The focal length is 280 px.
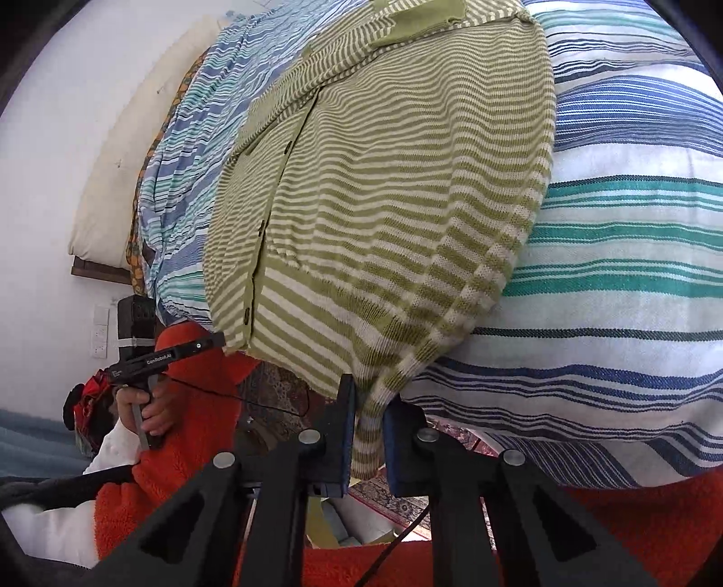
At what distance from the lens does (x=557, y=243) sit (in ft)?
0.25

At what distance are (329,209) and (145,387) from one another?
13.55 inches

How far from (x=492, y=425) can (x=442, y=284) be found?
0.204 ft

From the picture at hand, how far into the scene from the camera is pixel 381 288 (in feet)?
0.41

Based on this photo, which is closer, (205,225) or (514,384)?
(514,384)

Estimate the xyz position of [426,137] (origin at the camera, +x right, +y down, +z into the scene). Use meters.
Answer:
(0.032, -0.092, 0.125)

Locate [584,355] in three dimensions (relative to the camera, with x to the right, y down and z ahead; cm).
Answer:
(6.7, 1.4, 6.5)

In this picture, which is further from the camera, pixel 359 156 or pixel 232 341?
pixel 232 341

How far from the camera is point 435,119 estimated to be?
0.403 feet

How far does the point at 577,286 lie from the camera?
69 mm

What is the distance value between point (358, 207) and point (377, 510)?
872 mm

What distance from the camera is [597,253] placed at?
6.5 centimetres

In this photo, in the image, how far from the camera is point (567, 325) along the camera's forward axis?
70 mm

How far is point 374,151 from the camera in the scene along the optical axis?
0.15 meters

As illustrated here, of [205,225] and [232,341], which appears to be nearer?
[232,341]

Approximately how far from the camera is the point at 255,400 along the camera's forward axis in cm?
119.8

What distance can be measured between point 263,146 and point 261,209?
0.13m

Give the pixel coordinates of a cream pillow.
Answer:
[134,149]
